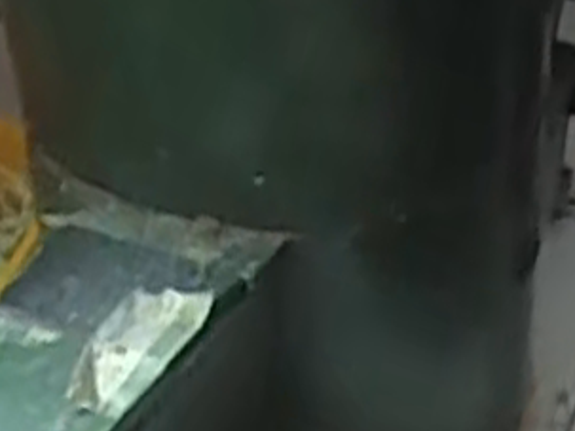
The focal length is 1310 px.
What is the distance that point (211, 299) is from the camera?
1.399ft

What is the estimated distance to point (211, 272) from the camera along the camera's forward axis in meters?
0.444

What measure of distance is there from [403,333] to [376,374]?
0.046 metres

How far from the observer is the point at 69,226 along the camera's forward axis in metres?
0.463

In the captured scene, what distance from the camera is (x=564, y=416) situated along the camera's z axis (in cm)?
62.7

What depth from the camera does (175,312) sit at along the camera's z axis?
1.402 ft

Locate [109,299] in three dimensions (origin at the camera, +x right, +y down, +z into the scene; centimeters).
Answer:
(-5.9, 2.8, 43.5)

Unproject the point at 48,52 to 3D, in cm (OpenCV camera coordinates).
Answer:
(-8.4, -5.7, 46.9)

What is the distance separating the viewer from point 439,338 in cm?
61.7

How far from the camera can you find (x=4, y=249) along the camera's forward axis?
2.080 ft

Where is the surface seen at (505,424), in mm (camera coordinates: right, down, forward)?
(113, 108, 670)

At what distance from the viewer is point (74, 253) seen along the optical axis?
45.1cm

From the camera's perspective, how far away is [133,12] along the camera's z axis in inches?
17.49
